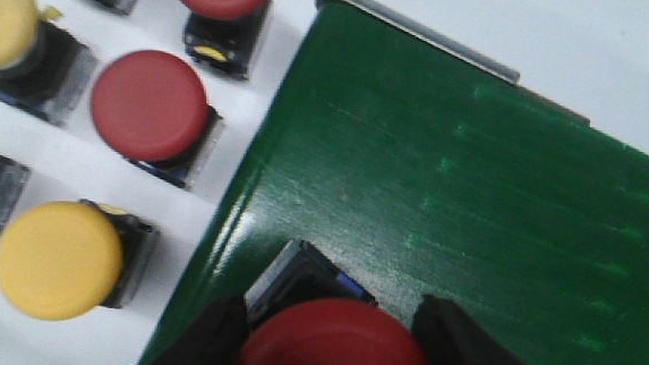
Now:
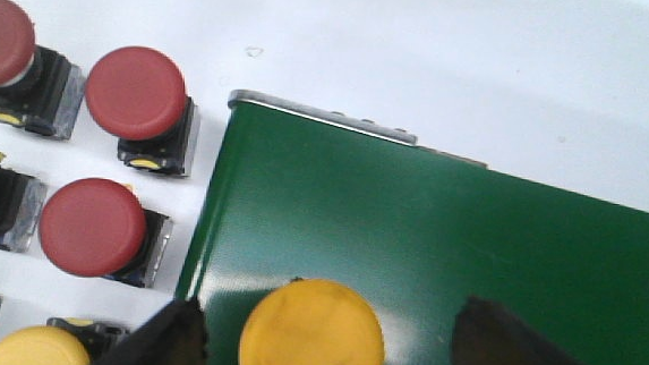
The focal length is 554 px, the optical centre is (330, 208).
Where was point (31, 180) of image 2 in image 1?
[83, 50]
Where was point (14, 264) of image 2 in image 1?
[49, 137]
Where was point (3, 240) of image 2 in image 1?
[44, 108]
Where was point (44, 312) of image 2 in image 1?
[75, 193]
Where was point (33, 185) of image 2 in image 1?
[84, 55]
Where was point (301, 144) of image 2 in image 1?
[390, 60]
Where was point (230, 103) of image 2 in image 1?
[318, 0]
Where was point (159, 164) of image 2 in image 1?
[225, 56]
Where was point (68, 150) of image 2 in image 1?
[126, 26]
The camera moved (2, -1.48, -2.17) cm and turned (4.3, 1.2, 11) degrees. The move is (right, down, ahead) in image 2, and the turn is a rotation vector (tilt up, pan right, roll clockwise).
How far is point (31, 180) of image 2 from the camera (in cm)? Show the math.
In image 1: (83, 50)
Lens distortion: small
Corrected for the turn = (83, 50) rotated by (-4.3, -1.2, -11) degrees = (51, 143)
Shift in y = 143 - 180 = -37 px
Pixels from centre = 143 - 208 = -65 px
Depth = (focal length * move down - pixels from centre * move ahead) / shift = (554 * (-1.48) - (-65) * (-2.17)) / (-37) = (-819.92 - 141.05) / (-37) = -960.97 / (-37) = 26.0 cm
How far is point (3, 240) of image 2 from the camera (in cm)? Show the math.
In image 1: (44, 108)
Lens distortion: small
Corrected for the turn = (44, 108) rotated by (-4.3, -1.2, -11) degrees = (21, 207)
Shift in y = 207 - 240 = -33 px
Pixels from centre = 207 - 208 = -1 px
Depth = (focal length * move down - pixels from centre * move ahead) / shift = (554 * (-1.48) - (-1) * (-2.17)) / (-33) = (-819.92 - 2.17) / (-33) = -822.09 / (-33) = 24.9 cm
